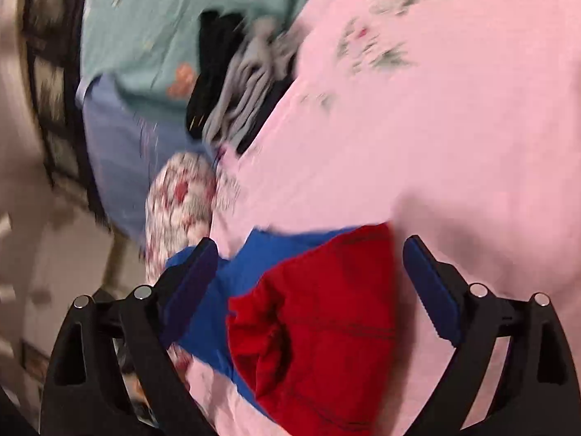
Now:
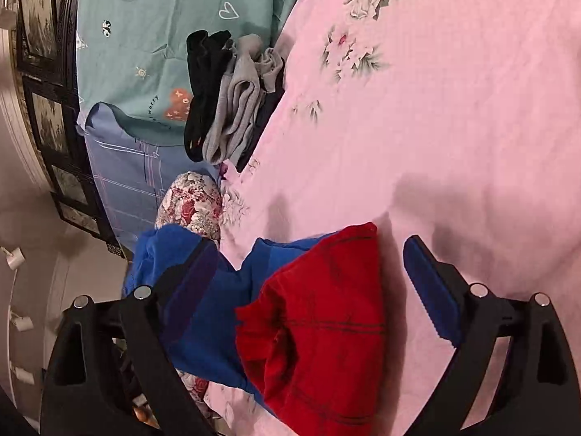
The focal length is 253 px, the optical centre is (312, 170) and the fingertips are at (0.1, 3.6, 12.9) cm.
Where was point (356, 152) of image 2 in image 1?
[370, 148]
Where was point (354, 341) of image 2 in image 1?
[358, 343]
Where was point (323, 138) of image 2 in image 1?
[334, 131]
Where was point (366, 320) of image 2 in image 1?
[373, 323]
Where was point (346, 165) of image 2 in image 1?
[358, 161]
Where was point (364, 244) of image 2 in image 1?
[378, 244]
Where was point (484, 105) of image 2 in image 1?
[512, 116]
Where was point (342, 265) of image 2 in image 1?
[352, 265]
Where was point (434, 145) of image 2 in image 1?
[455, 150]
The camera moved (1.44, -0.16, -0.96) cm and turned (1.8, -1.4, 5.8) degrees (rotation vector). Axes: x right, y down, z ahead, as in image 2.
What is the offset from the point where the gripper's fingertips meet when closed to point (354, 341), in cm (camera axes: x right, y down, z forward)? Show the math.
In image 1: (358, 343)
Lens distortion: too large to triangulate
Estimated depth ~ 11.4 cm
Right of the camera ~ 2.3 cm
Down from the camera ~ 9.3 cm
Offset = (right, down, depth) - fingertips = (2.3, 9.3, 11.4) - (0.1, 3.6, 12.9) = (2.2, 5.7, -1.5) cm
Between the fingers? no
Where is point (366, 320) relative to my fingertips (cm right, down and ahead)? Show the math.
In image 1: (373, 323)
Lens distortion: too large to triangulate
Estimated depth ~ 12.0 cm
Right of the camera ~ 3.0 cm
Down from the camera ~ 8.3 cm
Offset = (right, down, depth) - fingertips = (3.0, 8.3, 12.0) - (0.1, 3.6, 12.9) = (2.9, 4.7, -0.9) cm
Between the fingers? no
